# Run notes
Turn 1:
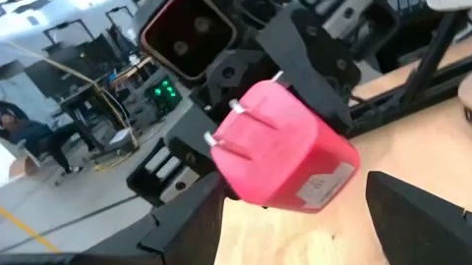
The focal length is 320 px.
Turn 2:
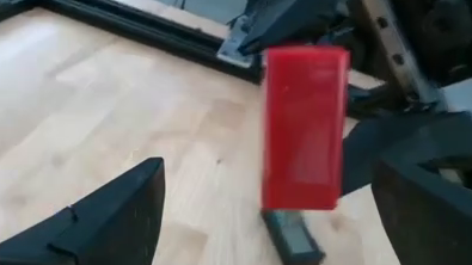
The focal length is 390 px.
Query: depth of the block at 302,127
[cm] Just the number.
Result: 13.3
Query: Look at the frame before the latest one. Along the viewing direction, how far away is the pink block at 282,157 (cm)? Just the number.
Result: 9.5
